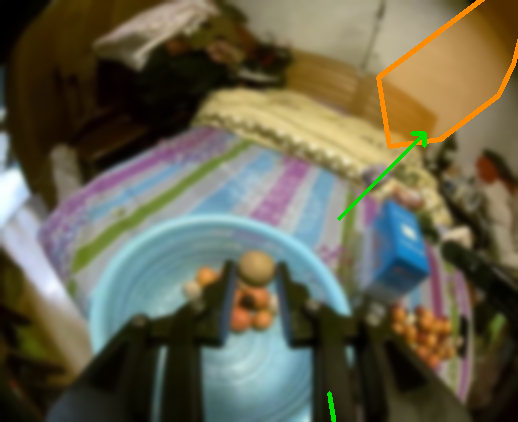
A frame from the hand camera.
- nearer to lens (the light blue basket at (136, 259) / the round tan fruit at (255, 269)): the round tan fruit
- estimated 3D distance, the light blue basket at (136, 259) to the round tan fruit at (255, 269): 22.6 centimetres
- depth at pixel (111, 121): 91.3 centimetres
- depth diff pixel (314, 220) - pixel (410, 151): -55.9 centimetres
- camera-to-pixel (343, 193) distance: 67.9 centimetres
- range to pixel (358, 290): 29.5 centimetres
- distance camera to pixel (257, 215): 50.7 centimetres
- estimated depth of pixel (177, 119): 107.8 centimetres
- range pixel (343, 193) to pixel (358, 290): 46.0 centimetres
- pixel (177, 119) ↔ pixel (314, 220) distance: 106.2 centimetres
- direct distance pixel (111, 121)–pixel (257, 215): 119.4 centimetres
